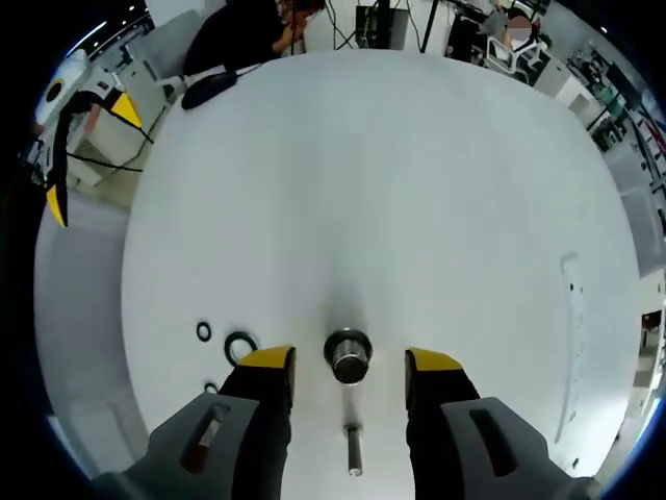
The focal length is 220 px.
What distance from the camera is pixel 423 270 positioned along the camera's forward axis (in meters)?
0.178

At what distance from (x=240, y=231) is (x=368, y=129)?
175 mm

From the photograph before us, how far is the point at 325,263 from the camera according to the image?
0.182 meters

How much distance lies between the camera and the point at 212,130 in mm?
232

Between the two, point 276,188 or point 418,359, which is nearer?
point 418,359

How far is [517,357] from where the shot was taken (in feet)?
0.497

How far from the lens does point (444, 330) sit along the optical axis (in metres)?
0.164

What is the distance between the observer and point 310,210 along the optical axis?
0.637ft

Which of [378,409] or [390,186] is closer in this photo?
[378,409]

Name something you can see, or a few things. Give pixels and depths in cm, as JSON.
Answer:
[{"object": "large bolt", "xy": [348, 353], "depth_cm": 10.3}]

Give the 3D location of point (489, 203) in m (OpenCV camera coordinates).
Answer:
(0.160, -0.055, 0.193)

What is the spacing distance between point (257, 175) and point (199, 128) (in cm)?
16.3

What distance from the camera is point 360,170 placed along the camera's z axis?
204mm

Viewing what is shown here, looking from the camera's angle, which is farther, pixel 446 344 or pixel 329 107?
pixel 329 107

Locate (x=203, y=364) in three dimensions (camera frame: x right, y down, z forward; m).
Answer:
(-0.128, 0.102, 0.160)

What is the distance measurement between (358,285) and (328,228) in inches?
2.18

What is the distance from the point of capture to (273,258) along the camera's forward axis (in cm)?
18.4

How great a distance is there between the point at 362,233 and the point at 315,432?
0.181 m
